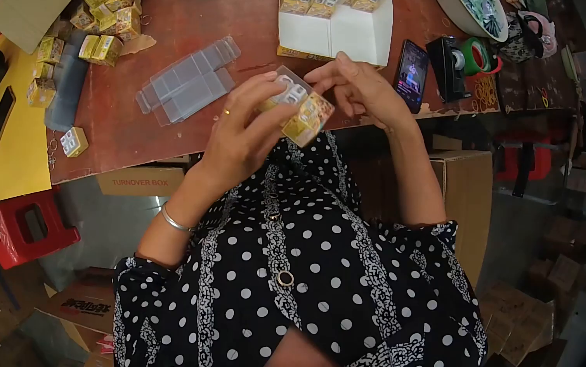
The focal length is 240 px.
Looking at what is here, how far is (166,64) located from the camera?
34.7 cm

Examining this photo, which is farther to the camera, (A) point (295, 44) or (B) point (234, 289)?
(A) point (295, 44)

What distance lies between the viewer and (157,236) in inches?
11.99

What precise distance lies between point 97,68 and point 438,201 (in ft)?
2.19

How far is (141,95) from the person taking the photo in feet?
1.12

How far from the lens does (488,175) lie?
0.49m

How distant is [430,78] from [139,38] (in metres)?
0.63

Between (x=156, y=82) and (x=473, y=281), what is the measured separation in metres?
0.98

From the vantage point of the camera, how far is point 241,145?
242mm

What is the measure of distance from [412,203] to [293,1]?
1.300 feet

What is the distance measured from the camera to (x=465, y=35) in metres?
0.46

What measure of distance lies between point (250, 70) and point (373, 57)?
245 millimetres

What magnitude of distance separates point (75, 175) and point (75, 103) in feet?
0.48

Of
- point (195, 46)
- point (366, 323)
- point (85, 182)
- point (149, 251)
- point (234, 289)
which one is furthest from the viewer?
point (85, 182)

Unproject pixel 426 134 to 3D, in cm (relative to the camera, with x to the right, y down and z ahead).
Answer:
(71.0, -24.3, 110.5)

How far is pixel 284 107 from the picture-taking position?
24.4 centimetres

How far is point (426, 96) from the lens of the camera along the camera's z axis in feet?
1.51

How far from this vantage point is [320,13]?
368 mm

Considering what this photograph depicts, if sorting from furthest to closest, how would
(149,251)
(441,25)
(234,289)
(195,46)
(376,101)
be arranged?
(441,25)
(195,46)
(149,251)
(376,101)
(234,289)

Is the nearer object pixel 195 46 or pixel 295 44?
pixel 195 46

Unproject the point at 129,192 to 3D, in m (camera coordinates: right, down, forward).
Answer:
(-0.625, 0.044, 0.774)

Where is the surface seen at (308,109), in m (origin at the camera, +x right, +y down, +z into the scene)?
(0.019, -0.084, 0.268)
